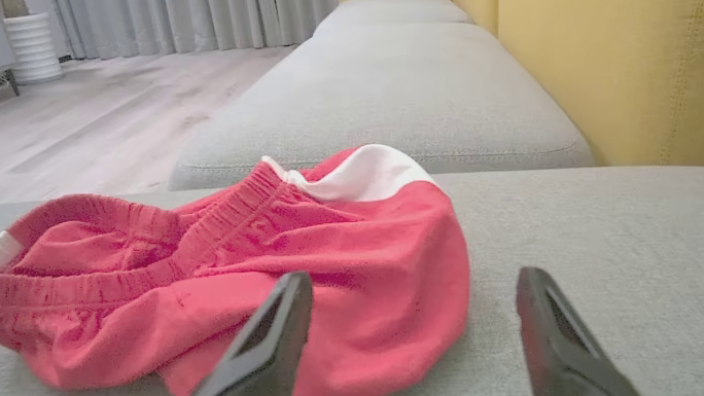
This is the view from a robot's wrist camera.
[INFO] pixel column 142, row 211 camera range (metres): 0.261
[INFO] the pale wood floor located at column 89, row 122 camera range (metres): 2.235
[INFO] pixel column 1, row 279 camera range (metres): 0.243
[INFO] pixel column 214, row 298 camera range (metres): 0.202
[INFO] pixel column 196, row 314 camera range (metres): 0.200
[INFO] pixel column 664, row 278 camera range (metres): 0.269
